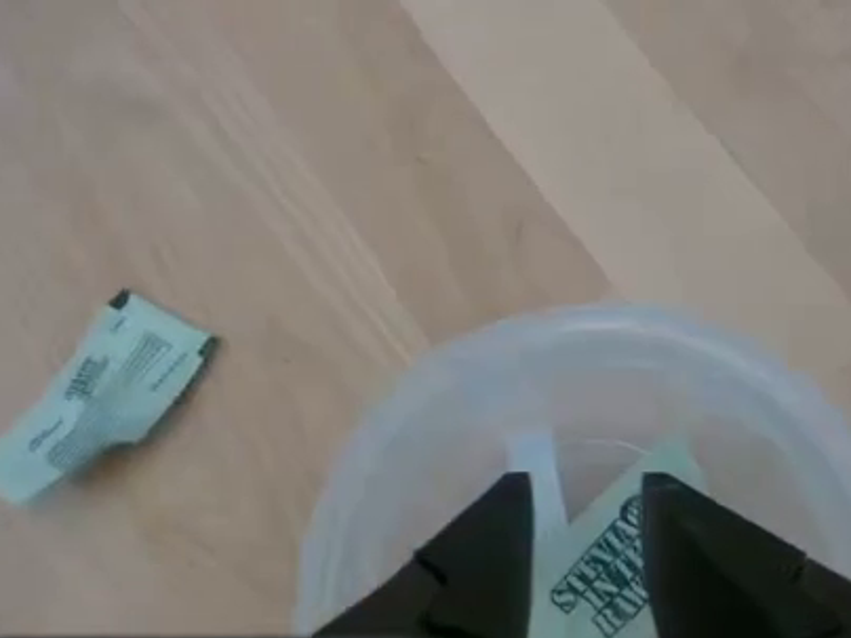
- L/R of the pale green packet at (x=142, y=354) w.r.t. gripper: Left
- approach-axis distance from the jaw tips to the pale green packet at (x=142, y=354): 7.8 centimetres
